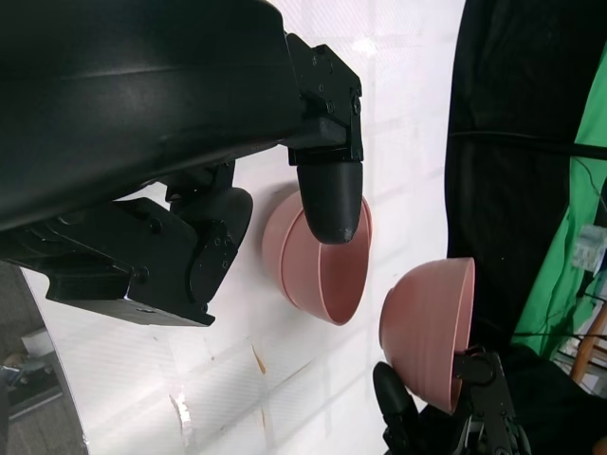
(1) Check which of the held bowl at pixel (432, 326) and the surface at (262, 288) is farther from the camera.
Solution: surface at (262, 288)
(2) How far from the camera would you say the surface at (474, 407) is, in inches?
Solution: 9.0
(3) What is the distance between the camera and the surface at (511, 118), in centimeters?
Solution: 79.5
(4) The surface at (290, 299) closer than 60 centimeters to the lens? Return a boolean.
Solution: true
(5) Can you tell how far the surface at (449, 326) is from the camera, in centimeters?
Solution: 24.1
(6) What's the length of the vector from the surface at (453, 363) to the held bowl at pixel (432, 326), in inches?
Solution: 1.1
